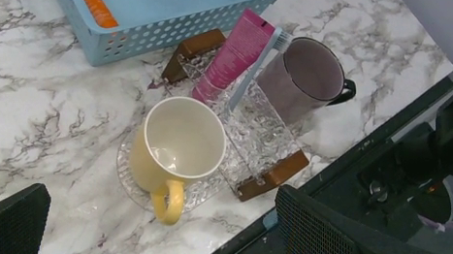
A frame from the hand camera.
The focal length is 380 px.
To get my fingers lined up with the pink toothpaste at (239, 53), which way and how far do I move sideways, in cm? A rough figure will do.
7cm right
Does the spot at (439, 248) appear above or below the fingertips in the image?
below
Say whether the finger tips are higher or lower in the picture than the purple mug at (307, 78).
lower
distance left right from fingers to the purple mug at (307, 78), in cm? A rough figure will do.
18cm right
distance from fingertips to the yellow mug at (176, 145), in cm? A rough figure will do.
approximately 28cm
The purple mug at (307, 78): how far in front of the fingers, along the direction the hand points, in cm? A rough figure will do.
approximately 32cm
